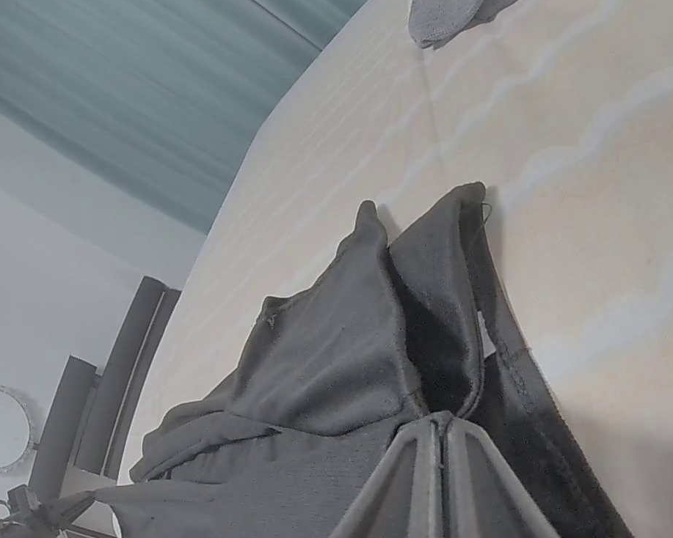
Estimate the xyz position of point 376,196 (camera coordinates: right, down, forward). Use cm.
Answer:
(2.8, -5.2, 27.0)

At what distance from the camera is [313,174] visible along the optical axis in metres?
0.447

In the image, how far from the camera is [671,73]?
96mm

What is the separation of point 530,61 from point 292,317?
0.220 metres

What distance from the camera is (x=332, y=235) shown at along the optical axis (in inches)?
12.25

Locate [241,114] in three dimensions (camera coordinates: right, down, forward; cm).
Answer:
(-51.8, -78.5, 191.4)

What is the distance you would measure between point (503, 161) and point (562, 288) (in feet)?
0.261

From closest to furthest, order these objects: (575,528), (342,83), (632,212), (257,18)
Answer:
(575,528), (632,212), (342,83), (257,18)

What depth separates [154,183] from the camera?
2437mm

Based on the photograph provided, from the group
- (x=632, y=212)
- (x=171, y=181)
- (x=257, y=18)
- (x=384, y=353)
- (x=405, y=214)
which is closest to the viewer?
(x=632, y=212)

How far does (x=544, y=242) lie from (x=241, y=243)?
0.548 meters

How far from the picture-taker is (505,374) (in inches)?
4.63

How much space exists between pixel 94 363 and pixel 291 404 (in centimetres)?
246.8

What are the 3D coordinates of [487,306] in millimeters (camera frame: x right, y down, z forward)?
(56, 15, 134)

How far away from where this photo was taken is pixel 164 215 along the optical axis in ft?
8.599

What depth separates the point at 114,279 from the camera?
2351 mm

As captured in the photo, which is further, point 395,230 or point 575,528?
point 395,230

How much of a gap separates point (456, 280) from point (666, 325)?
0.236 feet

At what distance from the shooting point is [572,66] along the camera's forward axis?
0.147 meters

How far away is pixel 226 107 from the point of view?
189.4 cm

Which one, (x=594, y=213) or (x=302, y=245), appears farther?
(x=302, y=245)

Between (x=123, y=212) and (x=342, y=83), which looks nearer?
(x=342, y=83)

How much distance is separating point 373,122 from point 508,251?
257 millimetres
